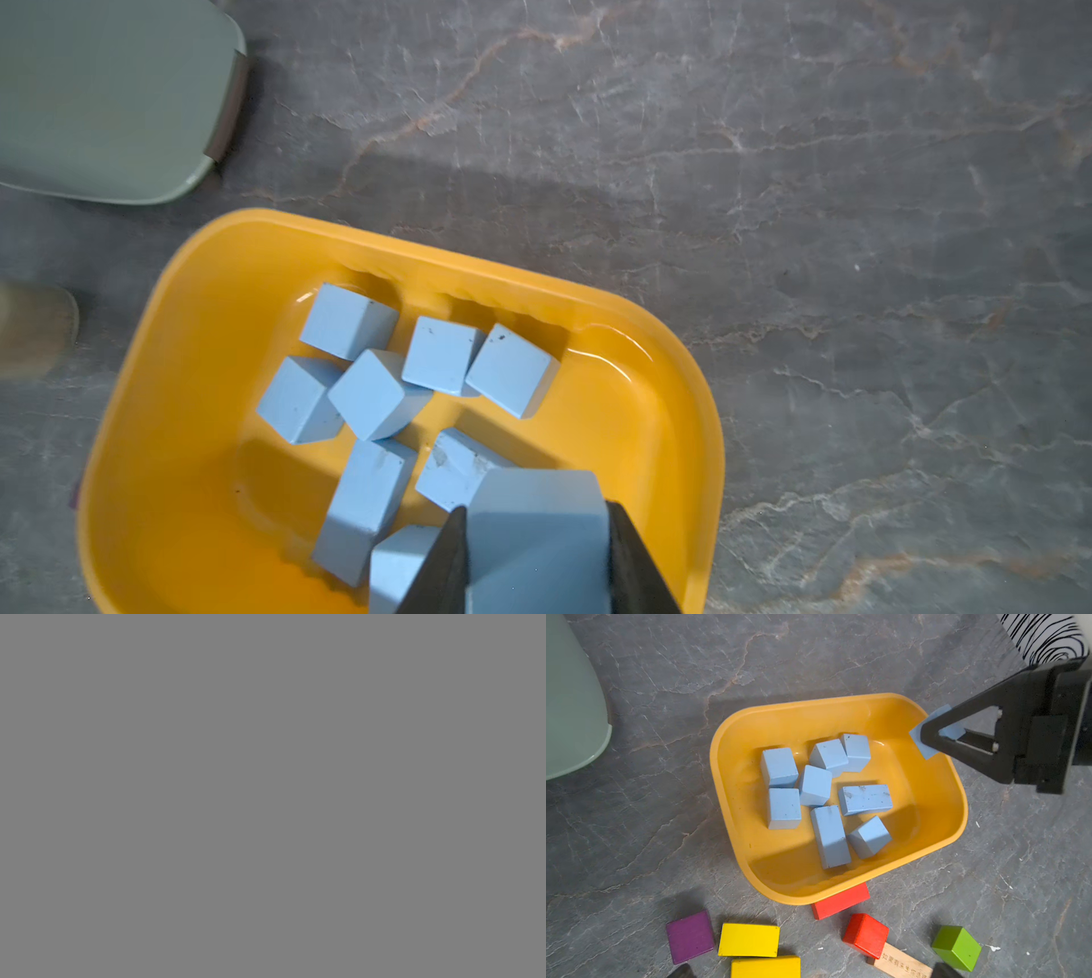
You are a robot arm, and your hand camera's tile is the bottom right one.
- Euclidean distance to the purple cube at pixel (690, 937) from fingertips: 14 centimetres
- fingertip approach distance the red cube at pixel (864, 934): 11 centimetres
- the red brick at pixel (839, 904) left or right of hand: Right
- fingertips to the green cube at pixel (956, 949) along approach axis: 12 centimetres
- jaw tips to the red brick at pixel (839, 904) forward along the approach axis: 13 centimetres
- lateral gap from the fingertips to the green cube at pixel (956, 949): Right by 15 centimetres
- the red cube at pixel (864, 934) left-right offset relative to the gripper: Right by 5 centimetres
